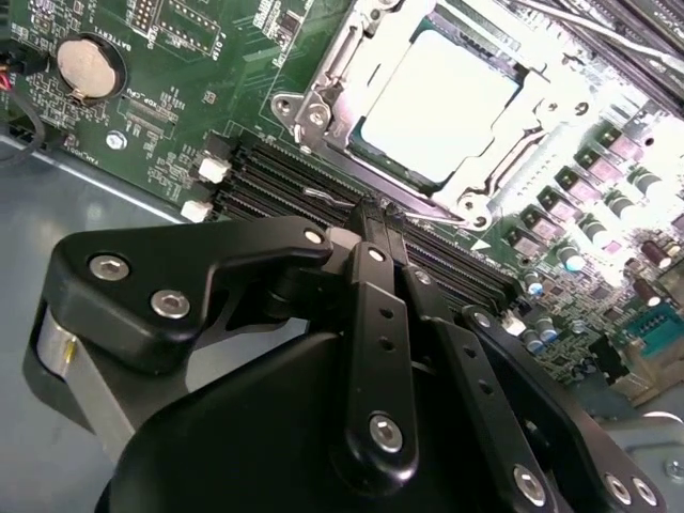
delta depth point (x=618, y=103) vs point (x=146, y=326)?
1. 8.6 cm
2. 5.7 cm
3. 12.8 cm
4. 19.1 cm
1
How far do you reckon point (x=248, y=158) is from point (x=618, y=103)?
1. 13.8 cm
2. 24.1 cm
1
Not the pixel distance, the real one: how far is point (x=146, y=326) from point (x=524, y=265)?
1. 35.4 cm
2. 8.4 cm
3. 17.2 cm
3
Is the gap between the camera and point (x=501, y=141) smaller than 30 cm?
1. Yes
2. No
1
